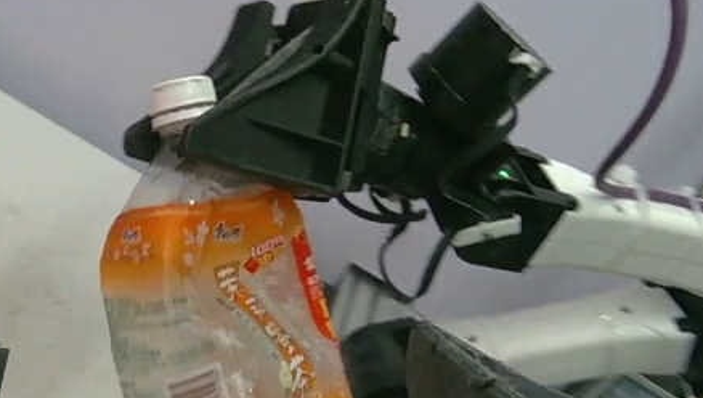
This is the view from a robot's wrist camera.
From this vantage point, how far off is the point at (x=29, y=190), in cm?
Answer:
Approximately 69.1 centimeters.
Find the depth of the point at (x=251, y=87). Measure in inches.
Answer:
11.9 inches.
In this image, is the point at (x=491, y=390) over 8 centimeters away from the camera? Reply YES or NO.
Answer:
YES.
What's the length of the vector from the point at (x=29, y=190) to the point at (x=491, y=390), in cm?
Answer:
Close to 68.9 centimeters.
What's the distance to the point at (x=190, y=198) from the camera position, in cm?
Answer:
It's about 28.8 centimeters away.
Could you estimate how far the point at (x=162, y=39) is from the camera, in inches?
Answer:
32.0 inches from the camera.
